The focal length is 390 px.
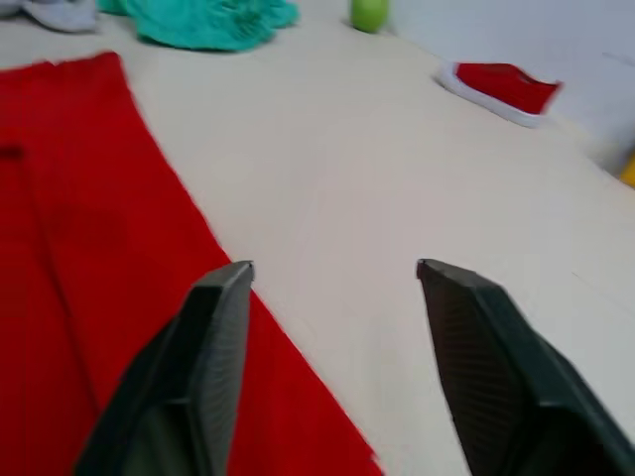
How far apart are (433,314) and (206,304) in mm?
53

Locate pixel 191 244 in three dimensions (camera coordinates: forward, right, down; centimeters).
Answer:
(22.0, -7.2, 0.5)

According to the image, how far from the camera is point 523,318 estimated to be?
2.66 inches

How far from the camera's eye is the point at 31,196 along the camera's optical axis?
0.726 ft

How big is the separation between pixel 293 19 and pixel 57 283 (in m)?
0.579

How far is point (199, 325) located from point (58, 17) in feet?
1.652

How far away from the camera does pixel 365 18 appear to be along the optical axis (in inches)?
27.51

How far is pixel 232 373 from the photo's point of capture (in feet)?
0.248

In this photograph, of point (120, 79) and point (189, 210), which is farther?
point (120, 79)

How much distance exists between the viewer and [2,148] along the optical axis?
24.4 centimetres

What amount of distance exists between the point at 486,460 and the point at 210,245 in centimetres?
18.4

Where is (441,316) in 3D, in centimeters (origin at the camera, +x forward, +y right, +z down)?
(8.7, 2.8, 1.8)

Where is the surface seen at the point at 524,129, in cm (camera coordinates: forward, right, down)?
(49.1, 26.2, -13.5)

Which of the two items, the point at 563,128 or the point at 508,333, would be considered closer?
the point at 508,333

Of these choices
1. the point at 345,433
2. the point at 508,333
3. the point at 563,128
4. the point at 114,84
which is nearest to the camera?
the point at 508,333

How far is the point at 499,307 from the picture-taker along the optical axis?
70 mm

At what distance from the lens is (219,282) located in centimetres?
8.0

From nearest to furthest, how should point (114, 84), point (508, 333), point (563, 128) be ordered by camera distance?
1. point (508, 333)
2. point (114, 84)
3. point (563, 128)

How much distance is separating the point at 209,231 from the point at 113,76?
21.1 cm

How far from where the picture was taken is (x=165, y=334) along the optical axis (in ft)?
0.219

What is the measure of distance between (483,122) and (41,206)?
0.470 meters

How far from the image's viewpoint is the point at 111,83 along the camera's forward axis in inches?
13.09

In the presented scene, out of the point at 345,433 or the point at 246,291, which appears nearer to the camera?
the point at 246,291
